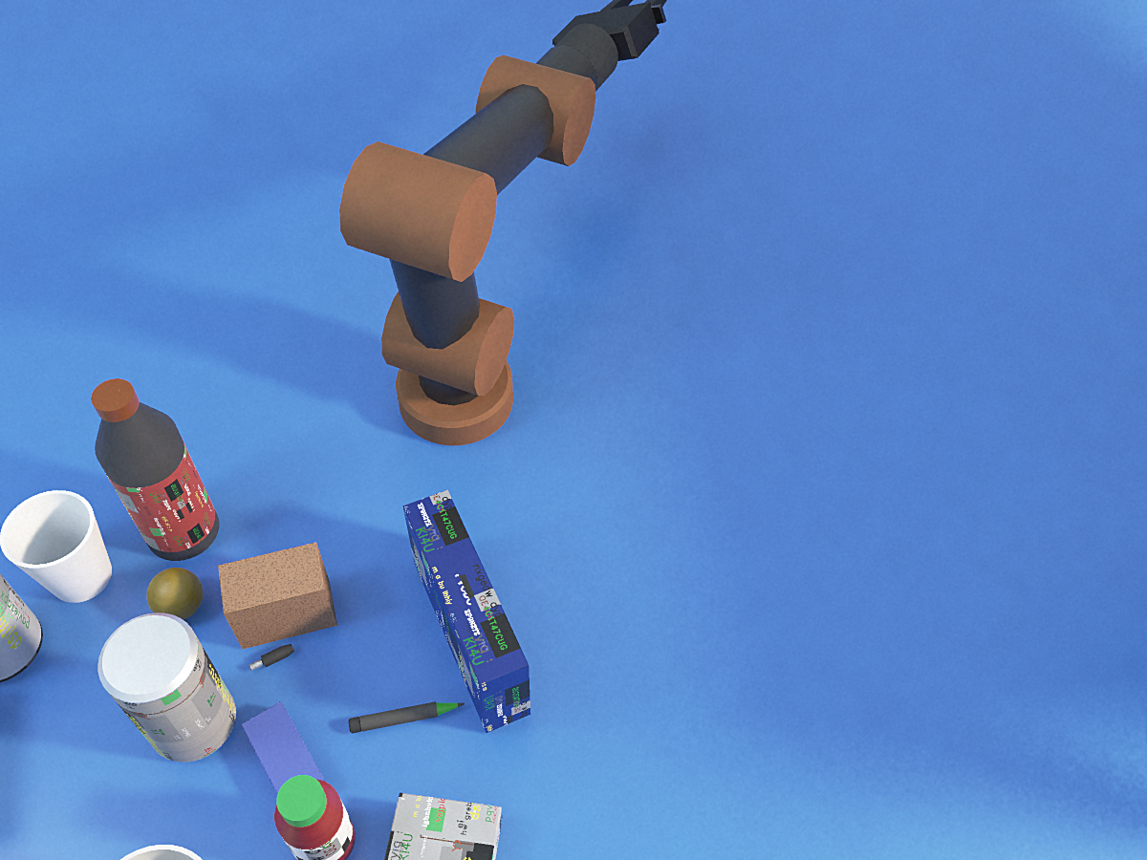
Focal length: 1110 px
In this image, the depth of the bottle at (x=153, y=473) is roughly 83.3 cm.
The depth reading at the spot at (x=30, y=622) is 86.1 cm.
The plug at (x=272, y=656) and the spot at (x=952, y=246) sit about 79.4 cm from each other.
